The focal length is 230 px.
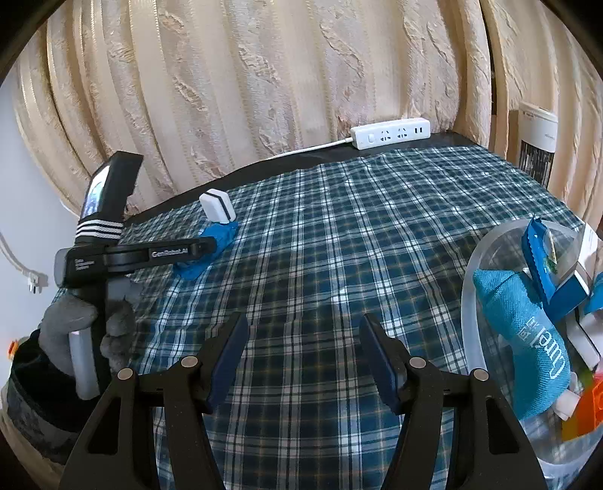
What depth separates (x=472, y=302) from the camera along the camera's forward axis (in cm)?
11.5

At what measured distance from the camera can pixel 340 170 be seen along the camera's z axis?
374 mm

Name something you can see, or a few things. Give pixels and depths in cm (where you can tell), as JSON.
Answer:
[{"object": "white power strip", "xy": [392, 133], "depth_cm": 41.1}, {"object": "teal pouch", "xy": [528, 339]}, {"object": "clear round bowl", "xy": [475, 301]}, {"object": "white appliance", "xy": [537, 143]}]

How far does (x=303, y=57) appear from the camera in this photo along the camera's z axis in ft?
1.070

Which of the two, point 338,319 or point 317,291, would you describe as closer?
point 338,319

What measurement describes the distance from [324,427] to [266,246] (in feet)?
0.660

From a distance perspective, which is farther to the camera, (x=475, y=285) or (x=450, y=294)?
(x=450, y=294)

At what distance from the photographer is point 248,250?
271 mm

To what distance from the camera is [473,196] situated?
0.235m

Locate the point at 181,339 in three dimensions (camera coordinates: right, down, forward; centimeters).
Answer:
(-11.8, 8.3, 19.5)

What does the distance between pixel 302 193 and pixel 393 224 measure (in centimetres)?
15.5

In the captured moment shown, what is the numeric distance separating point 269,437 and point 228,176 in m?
0.502

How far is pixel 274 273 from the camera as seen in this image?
0.759 ft

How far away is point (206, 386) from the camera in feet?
0.212

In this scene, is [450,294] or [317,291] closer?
[450,294]

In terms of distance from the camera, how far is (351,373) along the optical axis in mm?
140

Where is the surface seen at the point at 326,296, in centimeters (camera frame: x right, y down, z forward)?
(2.1, 3.5, 19.3)

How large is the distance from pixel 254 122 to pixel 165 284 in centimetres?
35.8
